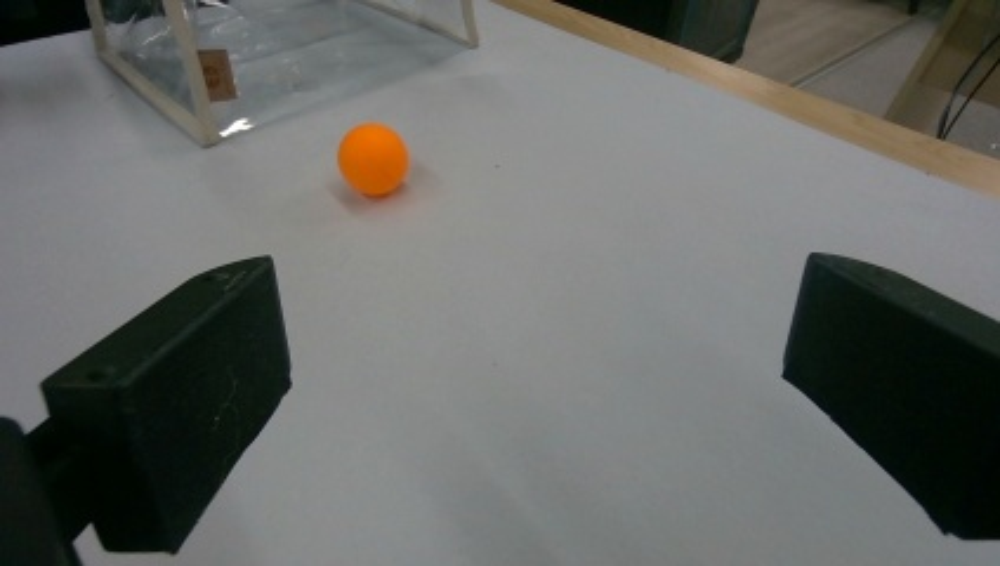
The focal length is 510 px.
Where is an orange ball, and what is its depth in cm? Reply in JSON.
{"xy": [373, 159], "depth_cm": 28.2}
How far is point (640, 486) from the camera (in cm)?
18.5
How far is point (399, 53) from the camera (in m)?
0.45
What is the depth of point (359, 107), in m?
0.38
